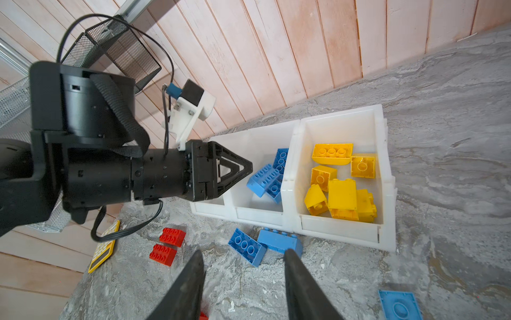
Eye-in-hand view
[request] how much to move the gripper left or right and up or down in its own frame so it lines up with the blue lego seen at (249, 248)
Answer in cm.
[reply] It's 1.3 cm right and 17.8 cm down in the gripper's frame.
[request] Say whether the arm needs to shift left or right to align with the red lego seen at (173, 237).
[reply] Looks like left.
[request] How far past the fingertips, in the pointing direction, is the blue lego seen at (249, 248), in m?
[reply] Still 0.143 m.
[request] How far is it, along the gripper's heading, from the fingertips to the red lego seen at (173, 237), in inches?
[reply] Around 9.3 in forward.
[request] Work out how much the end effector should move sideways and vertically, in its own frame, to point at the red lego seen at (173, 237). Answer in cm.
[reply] To center the red lego seen at (173, 237) on the tool axis, the gripper moves 16.1 cm left and 25.9 cm down.
